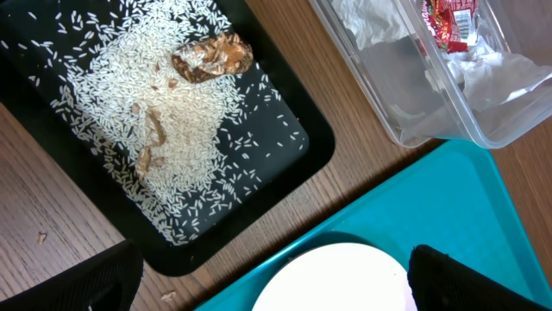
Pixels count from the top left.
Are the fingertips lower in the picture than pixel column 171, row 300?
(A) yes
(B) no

(B) no

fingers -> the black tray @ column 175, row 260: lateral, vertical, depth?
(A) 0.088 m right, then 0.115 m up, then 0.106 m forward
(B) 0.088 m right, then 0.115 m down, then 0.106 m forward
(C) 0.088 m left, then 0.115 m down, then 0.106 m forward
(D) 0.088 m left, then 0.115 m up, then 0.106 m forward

(C) 0.088 m left, then 0.115 m down, then 0.106 m forward

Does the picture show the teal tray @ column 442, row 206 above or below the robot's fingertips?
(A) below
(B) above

(B) above

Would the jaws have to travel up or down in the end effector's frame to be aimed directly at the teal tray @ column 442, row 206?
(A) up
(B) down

(B) down

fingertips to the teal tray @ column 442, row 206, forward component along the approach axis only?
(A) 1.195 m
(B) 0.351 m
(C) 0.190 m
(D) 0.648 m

(C) 0.190 m

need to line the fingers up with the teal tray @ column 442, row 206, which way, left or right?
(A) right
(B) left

(A) right

